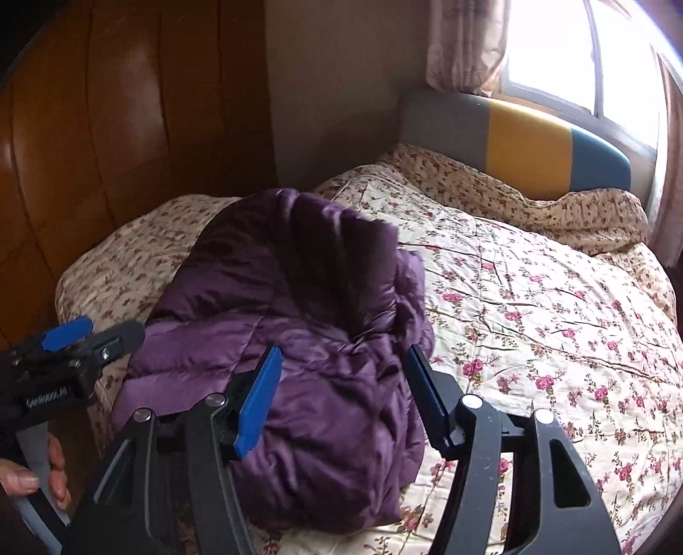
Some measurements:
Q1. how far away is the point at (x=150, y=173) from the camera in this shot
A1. 90.0cm

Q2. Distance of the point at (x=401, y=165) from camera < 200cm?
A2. yes

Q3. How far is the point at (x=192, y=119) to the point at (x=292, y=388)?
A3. 143.7cm

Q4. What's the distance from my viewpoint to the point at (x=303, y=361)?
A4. 14.8cm

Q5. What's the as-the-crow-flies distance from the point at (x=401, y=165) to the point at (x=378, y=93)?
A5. 59.2cm

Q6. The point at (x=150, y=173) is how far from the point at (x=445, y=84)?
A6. 142.0cm

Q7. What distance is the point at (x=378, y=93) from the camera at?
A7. 112.5cm

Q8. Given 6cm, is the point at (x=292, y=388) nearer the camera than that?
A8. no

